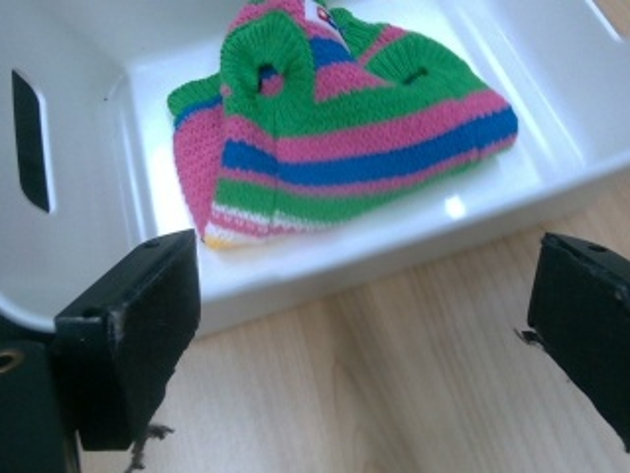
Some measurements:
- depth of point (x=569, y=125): 9.3 inches
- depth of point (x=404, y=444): 7.5 inches
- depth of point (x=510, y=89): 9.9 inches
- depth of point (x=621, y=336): 2.7 inches
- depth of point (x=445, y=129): 8.6 inches
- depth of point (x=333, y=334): 8.3 inches
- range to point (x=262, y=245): 9.0 inches
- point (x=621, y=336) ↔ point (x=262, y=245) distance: 7.0 inches
